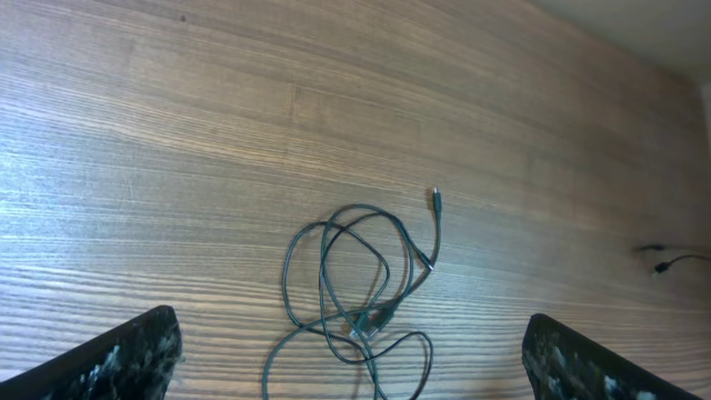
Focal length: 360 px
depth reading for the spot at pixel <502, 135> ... 21 inches
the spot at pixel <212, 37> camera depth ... 15 inches
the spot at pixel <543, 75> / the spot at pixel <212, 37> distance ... 20 inches
